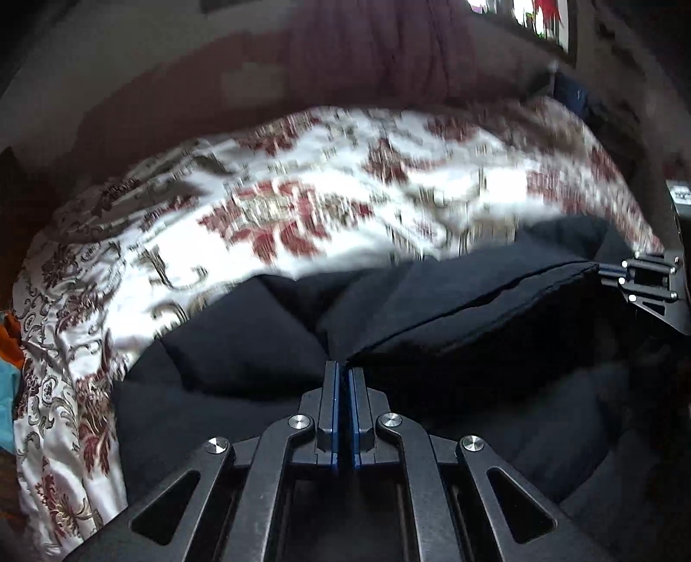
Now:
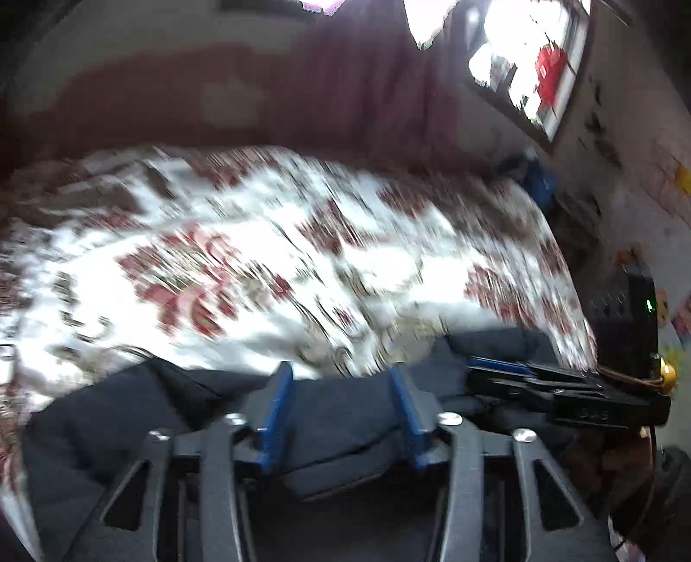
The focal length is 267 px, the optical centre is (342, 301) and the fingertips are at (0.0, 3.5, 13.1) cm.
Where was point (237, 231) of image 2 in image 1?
[305, 176]
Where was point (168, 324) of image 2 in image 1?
[263, 255]
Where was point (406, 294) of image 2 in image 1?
[476, 200]
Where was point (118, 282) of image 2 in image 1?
[204, 237]
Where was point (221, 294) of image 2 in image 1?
[307, 222]
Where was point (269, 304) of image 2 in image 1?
[354, 223]
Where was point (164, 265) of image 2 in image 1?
[246, 213]
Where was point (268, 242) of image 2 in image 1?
[337, 178]
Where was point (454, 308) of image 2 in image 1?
[522, 207]
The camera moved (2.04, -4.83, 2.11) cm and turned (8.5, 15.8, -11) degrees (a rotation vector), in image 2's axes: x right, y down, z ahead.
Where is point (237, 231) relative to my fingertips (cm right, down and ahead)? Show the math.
Same point in image 1: (305, 176)
Lens distortion: too large to triangulate
Depth by eye: about 31.7 cm
Right of the camera: about -13.5 cm
Down from the camera: about -9.0 cm
From the fingertips = (right, down, depth) - fingertips = (-13.5, -9.0, 31.7) - (0.0, 3.5, 13.1) = (-13.5, -12.5, 18.6) cm
Between the fingers? no
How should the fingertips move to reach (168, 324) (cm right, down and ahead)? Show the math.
Same point in image 1: (263, 255)
Lens distortion: too large to triangulate
Depth by eye: about 19.6 cm
Right of the camera: about -15.1 cm
Down from the camera: about 2.0 cm
From the fingertips = (right, down, depth) - fingertips = (-15.1, 2.0, 19.6) - (0.0, 3.5, 13.1) = (-15.1, -1.5, 6.5) cm
Between the fingers? no
